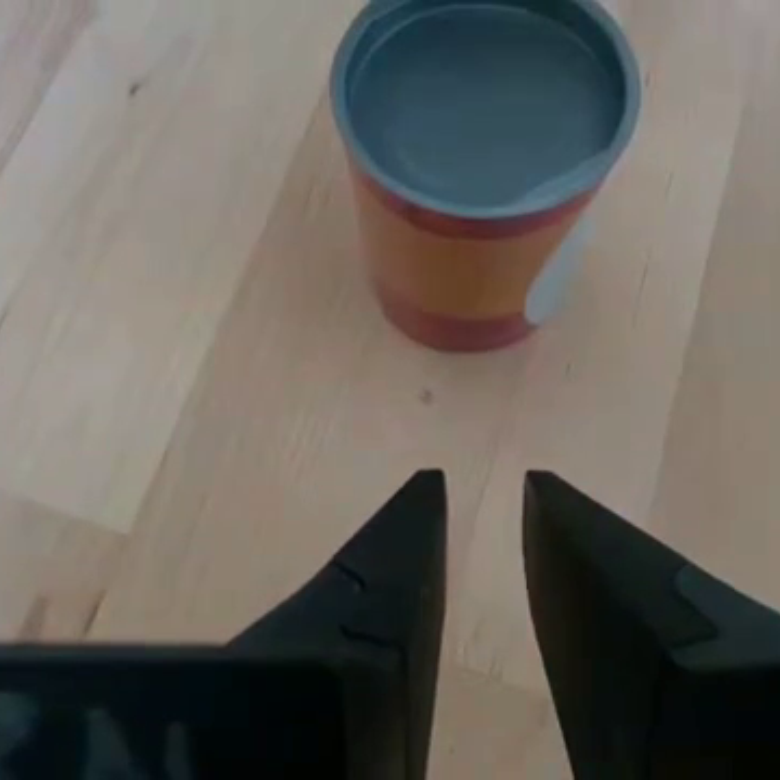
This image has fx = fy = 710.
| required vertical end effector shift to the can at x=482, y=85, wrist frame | Up 2.5 inches. |
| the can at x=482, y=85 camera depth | 6.1 inches. |
